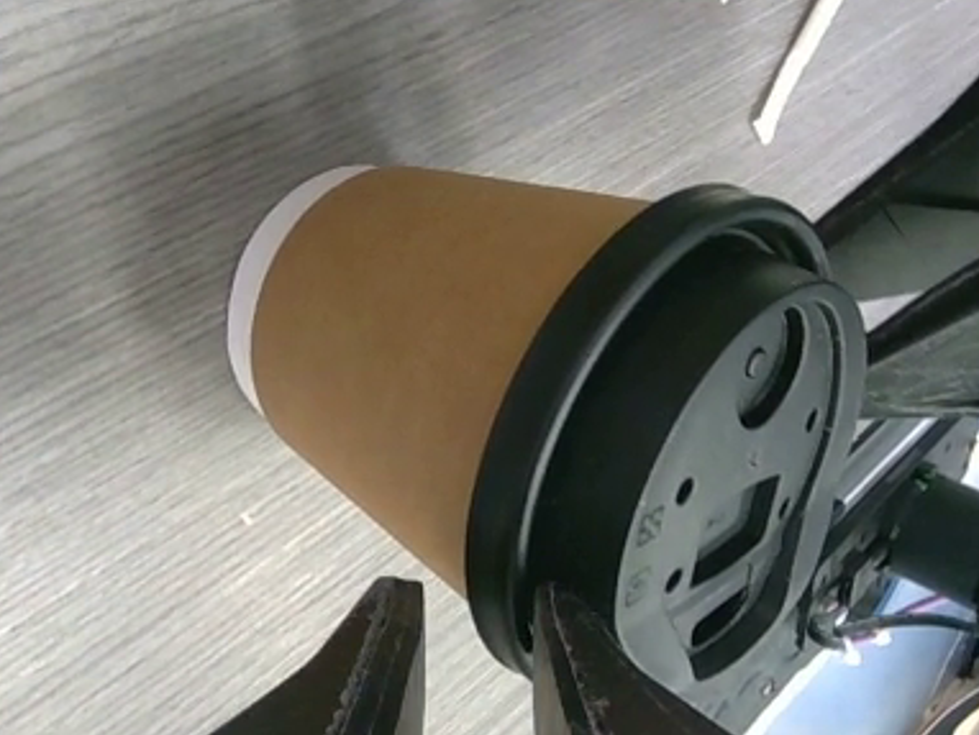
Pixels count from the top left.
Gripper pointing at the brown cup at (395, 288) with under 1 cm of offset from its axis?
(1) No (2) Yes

1

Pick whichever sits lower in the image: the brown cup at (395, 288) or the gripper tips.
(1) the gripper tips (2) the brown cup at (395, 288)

1

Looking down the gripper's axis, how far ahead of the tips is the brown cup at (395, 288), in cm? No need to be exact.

5 cm.

